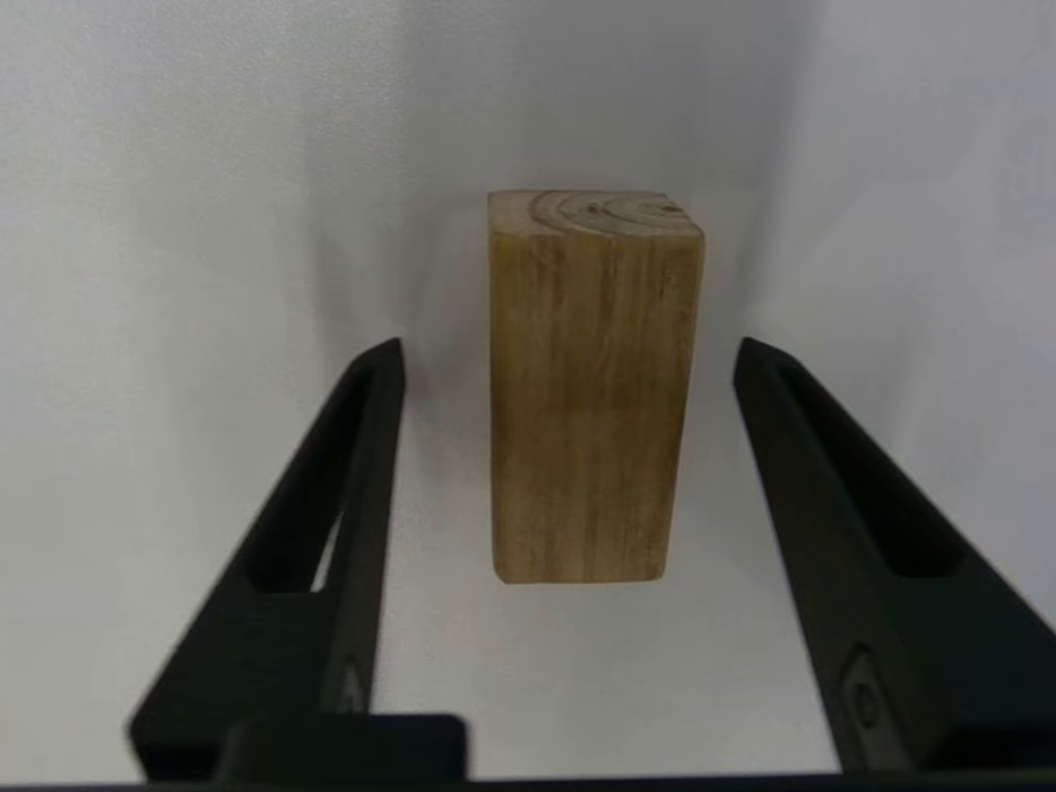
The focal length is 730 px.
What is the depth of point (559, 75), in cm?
10.8
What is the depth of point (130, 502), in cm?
13.8
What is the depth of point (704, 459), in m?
0.142
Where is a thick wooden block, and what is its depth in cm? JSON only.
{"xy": [594, 386], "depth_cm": 10.9}
